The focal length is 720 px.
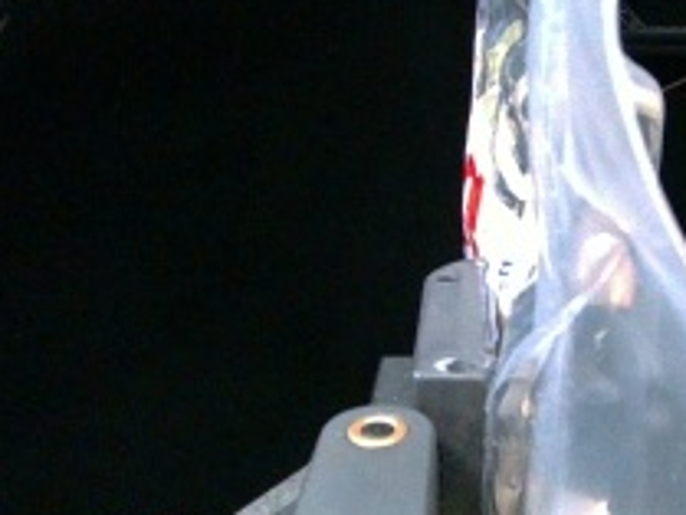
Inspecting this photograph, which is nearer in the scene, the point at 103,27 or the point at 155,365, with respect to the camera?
the point at 103,27

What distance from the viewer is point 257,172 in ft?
3.41

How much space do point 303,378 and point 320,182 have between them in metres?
0.32

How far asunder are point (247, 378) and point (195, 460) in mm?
137

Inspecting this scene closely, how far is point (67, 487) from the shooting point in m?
0.99

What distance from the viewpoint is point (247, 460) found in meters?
1.14

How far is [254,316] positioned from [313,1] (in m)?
0.46

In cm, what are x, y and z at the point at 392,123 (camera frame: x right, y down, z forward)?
(8.3, -21.6, 115.5)

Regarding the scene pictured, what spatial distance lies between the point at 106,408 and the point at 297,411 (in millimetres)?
298

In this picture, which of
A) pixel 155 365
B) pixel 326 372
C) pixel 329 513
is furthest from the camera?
pixel 326 372

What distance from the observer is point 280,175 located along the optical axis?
106.0cm

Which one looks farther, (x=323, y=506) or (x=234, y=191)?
(x=234, y=191)

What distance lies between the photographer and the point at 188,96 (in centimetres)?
96.0

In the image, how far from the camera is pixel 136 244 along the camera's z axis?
3.167ft

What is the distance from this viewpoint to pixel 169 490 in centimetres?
107.3

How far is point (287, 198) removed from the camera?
1075 millimetres

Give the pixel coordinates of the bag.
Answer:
(576, 280)

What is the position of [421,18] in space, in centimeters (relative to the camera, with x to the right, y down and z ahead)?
(12.9, -38.4, 114.3)
